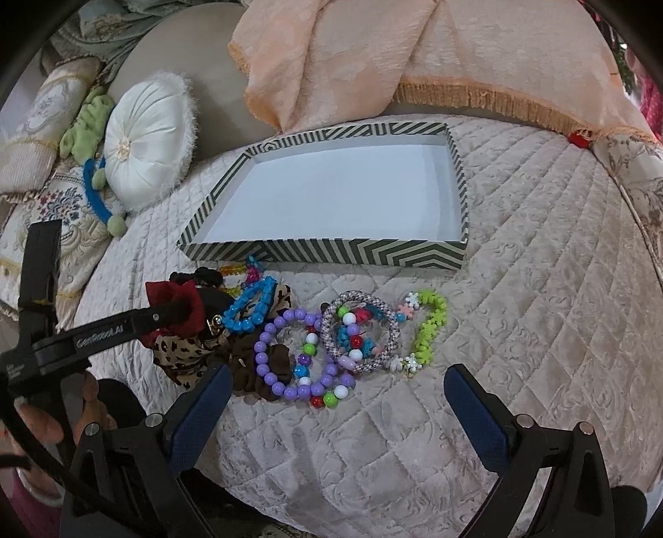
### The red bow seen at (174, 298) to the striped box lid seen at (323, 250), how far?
approx. 0.136 m

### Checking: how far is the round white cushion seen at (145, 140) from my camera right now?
approx. 0.391 m

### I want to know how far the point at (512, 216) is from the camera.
approx. 0.208 m

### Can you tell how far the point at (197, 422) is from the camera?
approx. 0.074 m

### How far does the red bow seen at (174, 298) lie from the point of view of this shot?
approx. 0.185 m

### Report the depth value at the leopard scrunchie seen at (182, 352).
approx. 0.182 m

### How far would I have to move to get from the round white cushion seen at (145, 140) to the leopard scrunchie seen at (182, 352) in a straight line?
approx. 0.554 m

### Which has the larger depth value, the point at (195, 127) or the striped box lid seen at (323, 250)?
the point at (195, 127)

